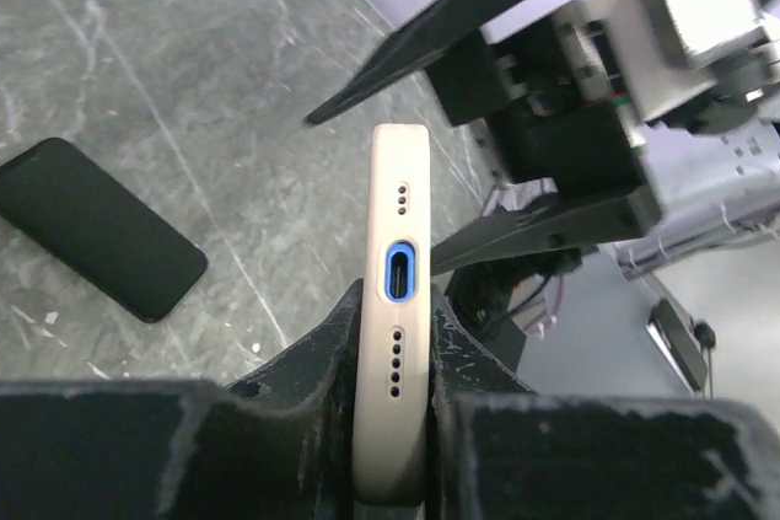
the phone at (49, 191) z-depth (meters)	0.37
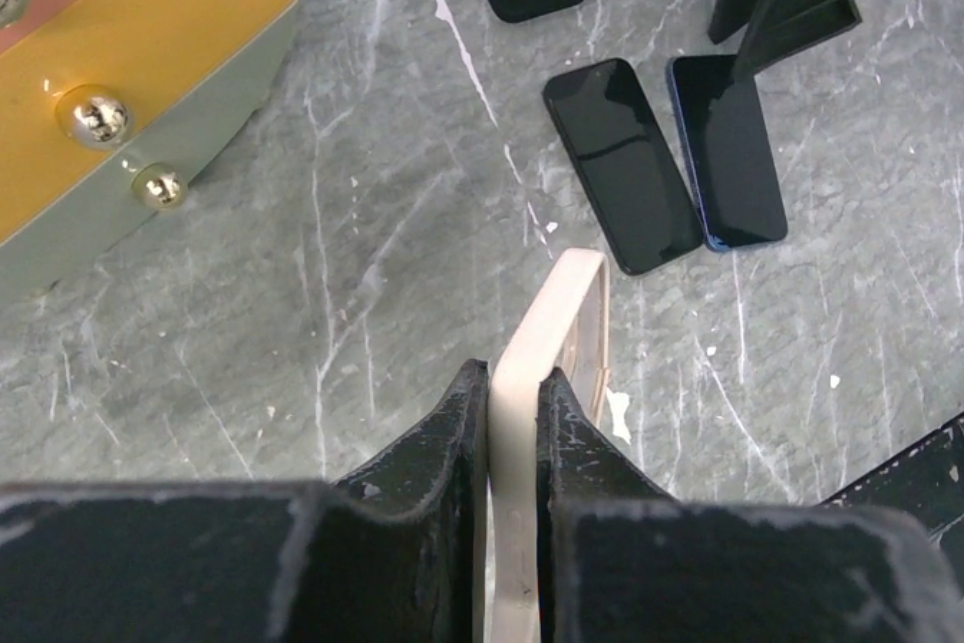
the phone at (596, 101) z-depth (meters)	0.43
